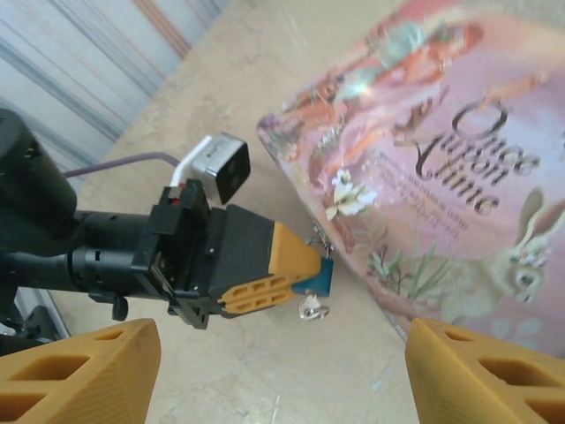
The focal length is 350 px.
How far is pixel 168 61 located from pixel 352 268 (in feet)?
2.19

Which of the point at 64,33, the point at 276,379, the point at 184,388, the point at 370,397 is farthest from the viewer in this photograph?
the point at 64,33

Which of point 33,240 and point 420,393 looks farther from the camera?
point 33,240

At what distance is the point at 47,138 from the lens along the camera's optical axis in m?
0.61

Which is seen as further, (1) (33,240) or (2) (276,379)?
(2) (276,379)

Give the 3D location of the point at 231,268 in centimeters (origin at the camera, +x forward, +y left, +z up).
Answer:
(20.5, 2.9, -3.5)

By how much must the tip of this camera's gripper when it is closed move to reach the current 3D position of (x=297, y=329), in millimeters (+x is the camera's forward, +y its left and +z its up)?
(190, -14, -63)

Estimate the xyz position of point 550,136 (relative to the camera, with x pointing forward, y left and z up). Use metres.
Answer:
(0.175, -0.137, 0.037)

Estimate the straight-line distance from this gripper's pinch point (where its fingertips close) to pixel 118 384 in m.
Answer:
0.04

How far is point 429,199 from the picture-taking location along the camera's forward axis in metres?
0.19

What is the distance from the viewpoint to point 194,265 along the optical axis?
0.21 metres

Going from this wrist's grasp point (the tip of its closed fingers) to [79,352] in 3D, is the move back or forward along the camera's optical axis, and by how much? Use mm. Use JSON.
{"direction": "back", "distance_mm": 21}

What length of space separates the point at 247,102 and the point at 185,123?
116mm

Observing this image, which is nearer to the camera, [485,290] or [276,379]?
[485,290]

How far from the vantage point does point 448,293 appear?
0.16m

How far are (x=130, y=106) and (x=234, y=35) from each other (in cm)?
25.2

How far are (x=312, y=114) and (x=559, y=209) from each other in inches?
6.68

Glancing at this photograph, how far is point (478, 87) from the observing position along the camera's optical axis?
20.9cm

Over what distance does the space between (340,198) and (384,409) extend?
14.2 cm

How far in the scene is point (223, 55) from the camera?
23.05 inches

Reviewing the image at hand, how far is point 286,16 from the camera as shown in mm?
545

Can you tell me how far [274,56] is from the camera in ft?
1.66

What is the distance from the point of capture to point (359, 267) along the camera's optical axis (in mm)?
193

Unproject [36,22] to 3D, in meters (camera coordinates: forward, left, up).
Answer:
(0.548, 0.387, 0.297)

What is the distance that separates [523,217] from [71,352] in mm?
185

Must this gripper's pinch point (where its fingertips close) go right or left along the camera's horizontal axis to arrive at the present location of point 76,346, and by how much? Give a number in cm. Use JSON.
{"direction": "left", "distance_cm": 4.5}

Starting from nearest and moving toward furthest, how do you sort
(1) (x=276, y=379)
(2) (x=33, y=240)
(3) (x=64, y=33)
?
(2) (x=33, y=240) < (1) (x=276, y=379) < (3) (x=64, y=33)
